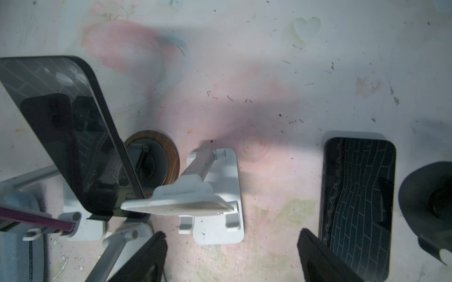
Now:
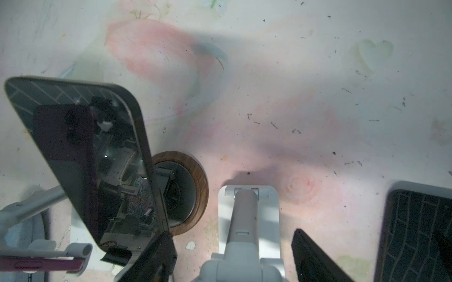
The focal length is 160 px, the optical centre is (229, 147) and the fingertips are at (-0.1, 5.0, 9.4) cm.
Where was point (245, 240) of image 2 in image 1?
[191, 173]
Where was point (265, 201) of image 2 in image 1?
[224, 160]
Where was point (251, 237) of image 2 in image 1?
[197, 172]
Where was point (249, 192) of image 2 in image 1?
[208, 151]
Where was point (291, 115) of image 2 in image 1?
[243, 88]
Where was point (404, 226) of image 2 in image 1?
[338, 166]
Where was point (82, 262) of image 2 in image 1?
[73, 225]
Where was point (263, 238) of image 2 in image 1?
[226, 192]
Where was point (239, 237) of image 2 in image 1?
[187, 172]
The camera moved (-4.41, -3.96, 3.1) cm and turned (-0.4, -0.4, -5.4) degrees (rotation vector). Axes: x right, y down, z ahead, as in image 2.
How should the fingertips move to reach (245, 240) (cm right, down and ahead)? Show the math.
In image 1: (191, 173)
Lens distortion: small
With the camera's turn undone = (191, 173) rotated by (0.4, 0.4, 5.4) degrees = (190, 168)
Shift in y = 168 - 240 = -72 px
Pixels from centre = 168 - 147 = 21 px
Depth = (focal length * move down - pixels from centre * move ahead) / shift = (160 * (-3.96) - 21 * 3.1) / (-72) = (-633.6 - 65.1) / (-72) = -698.7 / (-72) = 9.7 cm
Right of the camera: about 0.9 cm
Down from the camera: about 5.3 cm
From the fingertips = (right, down, depth) - fingertips = (0.9, 5.3, 9.7) - (-0.1, 5.0, 9.4) = (1.0, 0.3, 0.3) cm
Is that point where the fingertips would close? yes
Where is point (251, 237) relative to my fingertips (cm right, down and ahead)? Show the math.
In image 1: (197, 172)
Lens distortion: small
With the camera's turn undone = (197, 172) rotated by (0.4, 0.4, 5.4) degrees = (196, 168)
Shift in y = 168 - 237 = -69 px
Pixels from centre = 168 - 147 = 21 px
Depth = (focal length * move down - pixels from centre * move ahead) / shift = (160 * (-3.96) - 21 * 3.1) / (-69) = (-633.6 - 65.1) / (-69) = -698.7 / (-69) = 10.1 cm
Right of the camera: about 1.3 cm
Down from the camera: about 5.3 cm
From the fingertips = (right, down, depth) - fingertips = (1.3, 5.3, 10.1) - (-0.1, 5.0, 9.4) = (1.4, 0.3, 0.7) cm
Is that point where the fingertips would close? yes
